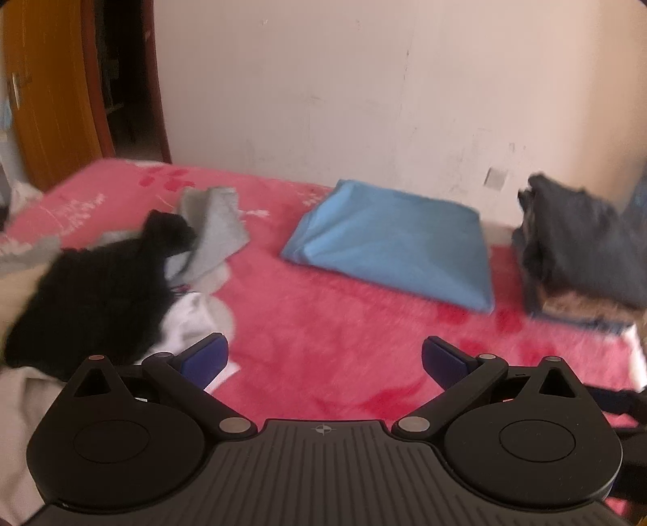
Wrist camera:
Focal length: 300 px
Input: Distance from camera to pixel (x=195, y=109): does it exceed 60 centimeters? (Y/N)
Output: Y.
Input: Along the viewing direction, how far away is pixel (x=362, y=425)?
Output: I'd say 0.065 meters.
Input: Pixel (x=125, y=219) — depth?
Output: Estimated at 0.477 meters.
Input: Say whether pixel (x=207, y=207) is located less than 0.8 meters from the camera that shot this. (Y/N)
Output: Y.
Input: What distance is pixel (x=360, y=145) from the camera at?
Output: Maybe 1.209 meters.
